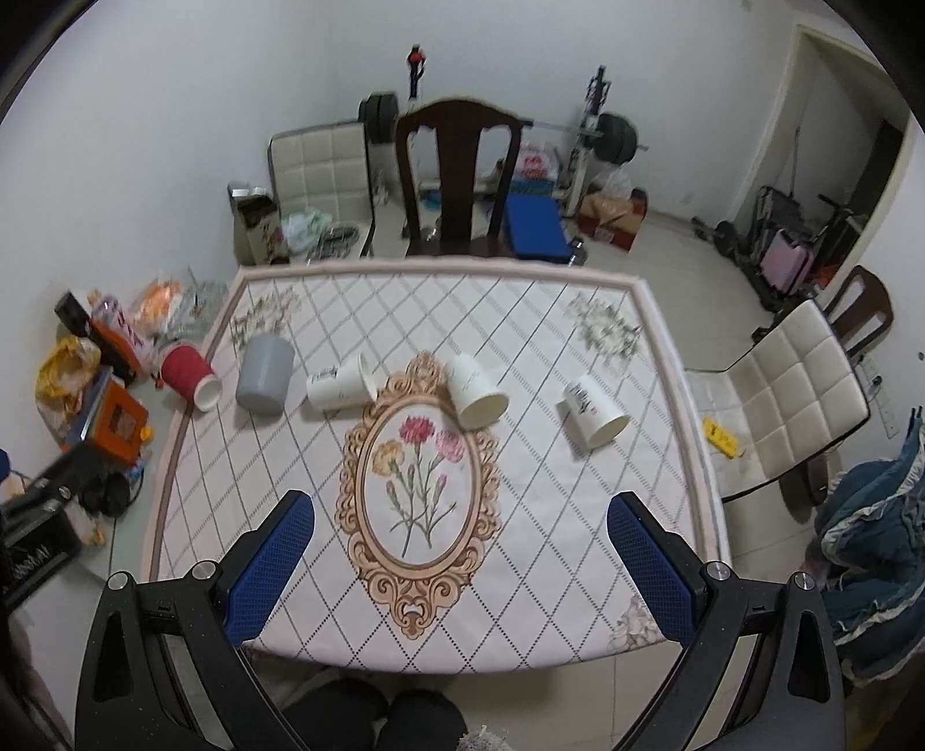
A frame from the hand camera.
So in this shot, is the grey cup at x=265, y=376 right or left of the white paper cup at x=480, y=402?

left

Which horizontal direction does the white paper cup at x=480, y=402 take toward the plain white cup at x=341, y=387 in this image, right or left?

left

In camera terms, the target is the white paper cup at x=480, y=402: what left/right, up/down and forward/back move should the red ribbed paper cup at x=188, y=374 make to get there? (in centimetres) Positive means right and down and forward.

(46.3, 4.3, 0.2)

